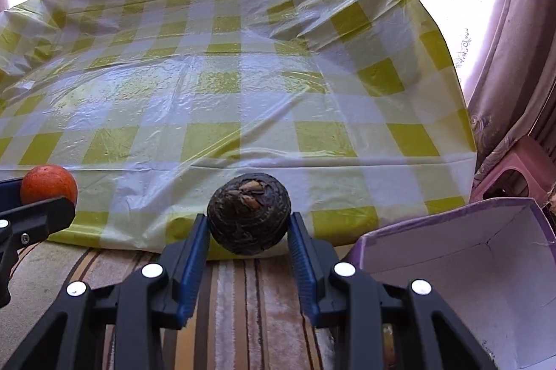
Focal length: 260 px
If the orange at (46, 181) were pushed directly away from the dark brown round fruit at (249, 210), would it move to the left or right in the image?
Left.
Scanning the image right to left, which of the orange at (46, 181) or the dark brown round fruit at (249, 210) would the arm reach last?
The orange.
